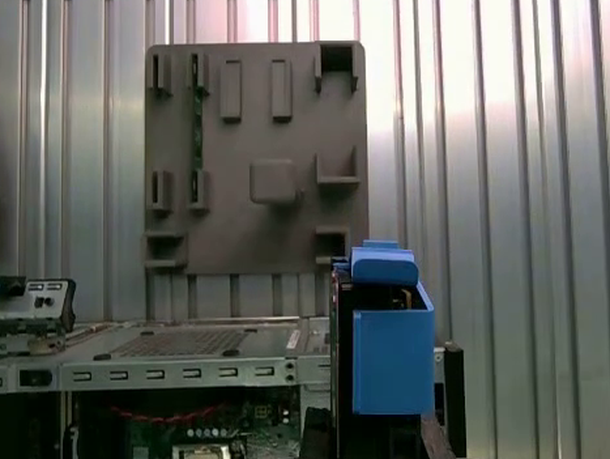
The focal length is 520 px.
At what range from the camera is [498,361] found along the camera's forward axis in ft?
1.568

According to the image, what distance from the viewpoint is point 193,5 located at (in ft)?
1.645

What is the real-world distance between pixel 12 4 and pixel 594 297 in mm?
625

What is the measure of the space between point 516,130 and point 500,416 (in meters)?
0.272

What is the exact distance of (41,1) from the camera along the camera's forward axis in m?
0.505

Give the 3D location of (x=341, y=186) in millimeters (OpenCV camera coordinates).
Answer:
(34, -40, 477)

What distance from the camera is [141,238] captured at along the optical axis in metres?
0.450

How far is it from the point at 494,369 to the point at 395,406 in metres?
0.402

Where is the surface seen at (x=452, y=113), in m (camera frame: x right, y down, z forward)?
(0.142, -0.112, 0.486)

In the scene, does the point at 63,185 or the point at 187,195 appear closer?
the point at 187,195

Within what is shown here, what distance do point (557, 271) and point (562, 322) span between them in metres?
0.049

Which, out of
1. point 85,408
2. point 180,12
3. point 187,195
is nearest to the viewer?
point 85,408

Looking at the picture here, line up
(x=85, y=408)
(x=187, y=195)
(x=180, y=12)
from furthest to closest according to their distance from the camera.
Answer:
(x=180, y=12), (x=187, y=195), (x=85, y=408)

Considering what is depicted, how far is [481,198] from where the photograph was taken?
483 mm

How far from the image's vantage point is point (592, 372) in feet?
1.553

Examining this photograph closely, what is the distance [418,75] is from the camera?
1.602 ft

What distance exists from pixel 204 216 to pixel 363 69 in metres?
0.203

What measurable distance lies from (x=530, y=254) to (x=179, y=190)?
1.102 ft

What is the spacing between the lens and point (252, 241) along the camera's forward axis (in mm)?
483

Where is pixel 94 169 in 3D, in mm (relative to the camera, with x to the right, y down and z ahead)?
(-197, -57, 498)

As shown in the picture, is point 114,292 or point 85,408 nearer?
point 85,408

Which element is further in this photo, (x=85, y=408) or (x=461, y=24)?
(x=461, y=24)

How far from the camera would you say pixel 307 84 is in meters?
0.483
